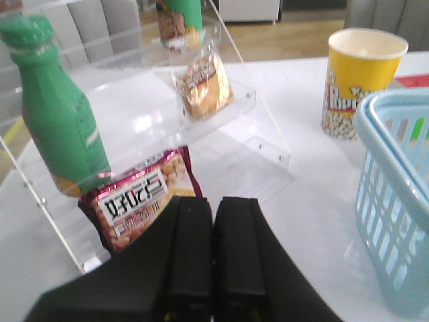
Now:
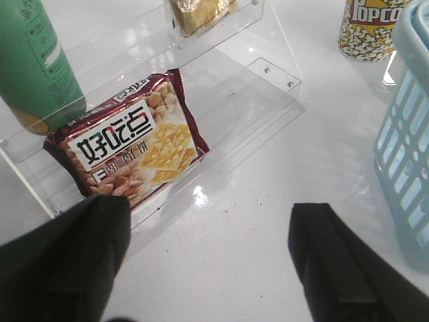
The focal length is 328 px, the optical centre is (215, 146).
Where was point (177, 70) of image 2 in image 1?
[186, 146]
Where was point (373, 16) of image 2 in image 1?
[346, 105]
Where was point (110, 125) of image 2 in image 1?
[132, 189]
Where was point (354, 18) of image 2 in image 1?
[331, 106]
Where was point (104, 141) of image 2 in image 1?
[125, 201]
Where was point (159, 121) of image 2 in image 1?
[170, 185]
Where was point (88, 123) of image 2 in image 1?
[114, 187]
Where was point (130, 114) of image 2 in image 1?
[147, 180]
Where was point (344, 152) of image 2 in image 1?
[330, 215]
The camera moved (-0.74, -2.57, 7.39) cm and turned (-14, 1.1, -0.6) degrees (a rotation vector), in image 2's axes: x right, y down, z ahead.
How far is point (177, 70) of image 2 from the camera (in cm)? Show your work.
Match in image 1: (186, 146)
Lens distortion: small
Without the rotation = (186, 146) rotated by (14, -1.1, 0.6) degrees = (179, 64)
Disparity in y = 64 - 70 = -6 px, too small to triangulate
Depth ≈ 34.1 cm
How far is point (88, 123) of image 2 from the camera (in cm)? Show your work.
Match in image 1: (114, 187)
Lens distortion: small
Without the rotation = (114, 187) rotated by (14, -1.1, 0.6) degrees = (107, 105)
Disparity in x = 107 - 88 = 19 px
Pixels from centre = 107 - 215 = -108 px
Depth = (focal length × move right - pixels from centre × move ahead) / disparity = (328 × (-0.74) - (-108) × 7.39) / 19 = (-242.72 - (-798.12)) / 19 = 555.4 / 19 = 29.2 cm
